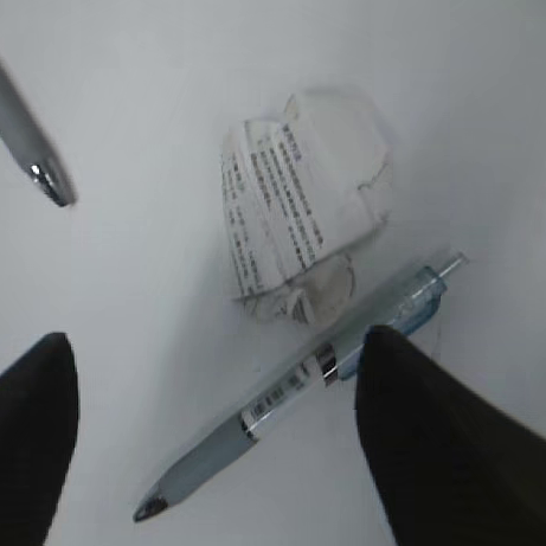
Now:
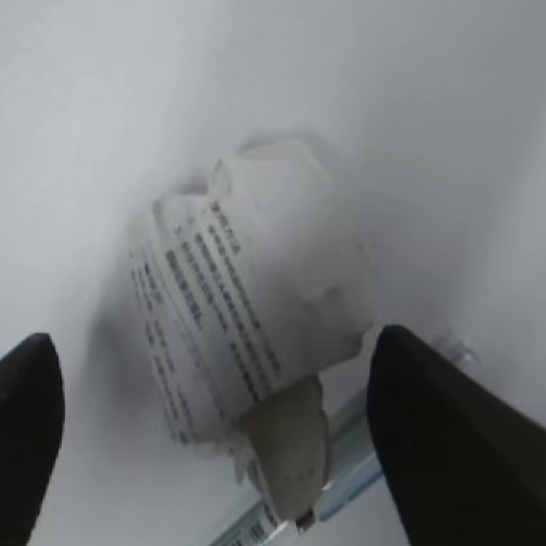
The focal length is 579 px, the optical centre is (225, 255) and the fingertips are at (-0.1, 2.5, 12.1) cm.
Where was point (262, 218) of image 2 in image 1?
[318, 136]
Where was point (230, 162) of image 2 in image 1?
[298, 97]
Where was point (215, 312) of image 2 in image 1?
[280, 203]
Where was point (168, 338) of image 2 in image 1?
[246, 217]
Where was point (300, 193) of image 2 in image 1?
[344, 123]
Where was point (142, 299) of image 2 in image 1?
[229, 192]
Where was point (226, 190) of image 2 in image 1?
[295, 115]
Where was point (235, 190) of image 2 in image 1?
[301, 115]
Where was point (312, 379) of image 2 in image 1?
[343, 254]
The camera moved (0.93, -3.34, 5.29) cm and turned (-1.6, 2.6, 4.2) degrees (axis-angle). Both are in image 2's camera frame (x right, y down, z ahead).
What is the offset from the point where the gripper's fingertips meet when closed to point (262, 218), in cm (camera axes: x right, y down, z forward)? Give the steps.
Same point in image 1: (318, 136)
Lens distortion: small
With the camera's turn undone = (318, 136) rotated by (1.6, -2.6, -4.2) degrees = (282, 114)
Shift in y = 114 - 218 = -104 px
Pixels from centre = 114 - 255 = -141 px
Depth = (focal length * move down - pixels from centre * move ahead) / shift = (579 * (-3.34) - (-141) * 5.29) / (-104) = (-1933.86 - (-745.89)) / (-104) = -1187.97 / (-104) = 11.4 cm
Right of the camera = (x - centre x) * depth / focal length = (262 - 225) * 11.4 / 579 = 0.7 cm
Down from the camera = (y - centre y) * depth / focal length = (218 - 255) * 11.4 / 579 = -0.7 cm
Offset = (right, down, depth) - fingertips = (0.7, -0.7, 11.4) - (-0.1, 2.5, 12.1) = (0.8, -3.2, -0.7) cm
If I closed now, would that point be between the fingertips? no
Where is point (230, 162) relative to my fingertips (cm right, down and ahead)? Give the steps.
Same point in image 1: (298, 97)
Lens distortion: small
With the camera's turn undone = (298, 97) rotated by (1.6, -2.6, -4.2) degrees = (260, 76)
Shift in y = 76 - 162 = -86 px
Pixels from centre = 76 - 255 = -179 px
Depth = (focal length * move down - pixels from centre * move ahead) / shift = (579 * (-3.34) - (-179) * 5.29) / (-86) = (-1933.86 - (-946.91)) / (-86) = -986.95 / (-86) = 11.5 cm
Right of the camera = (x - centre x) * depth / focal length = (230 - 225) * 11.5 / 579 = 0.1 cm
Down from the camera = (y - centre y) * depth / focal length = (162 - 255) * 11.5 / 579 = -1.8 cm
Offset = (right, down, depth) - fingertips = (0.1, -1.8, 11.5) - (-0.1, 2.5, 12.1) = (0.2, -4.3, -0.6) cm
If I closed now, would that point be between the fingertips? no
